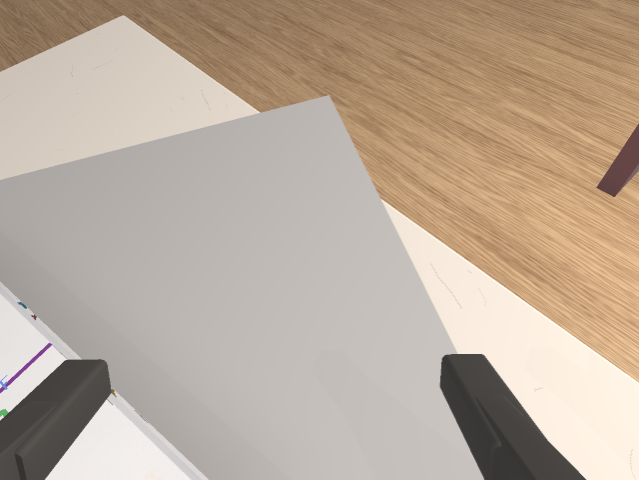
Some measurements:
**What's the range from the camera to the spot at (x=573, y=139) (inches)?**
51.0 inches

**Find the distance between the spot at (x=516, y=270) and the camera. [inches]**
41.6 inches

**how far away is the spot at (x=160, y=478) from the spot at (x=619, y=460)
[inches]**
6.4 inches

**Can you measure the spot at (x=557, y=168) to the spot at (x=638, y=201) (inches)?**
8.6 inches

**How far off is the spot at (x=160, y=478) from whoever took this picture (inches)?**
5.3 inches

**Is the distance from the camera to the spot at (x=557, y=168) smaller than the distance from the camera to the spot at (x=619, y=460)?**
No

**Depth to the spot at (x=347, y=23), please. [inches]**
71.0 inches

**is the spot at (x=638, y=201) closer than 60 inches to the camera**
Yes

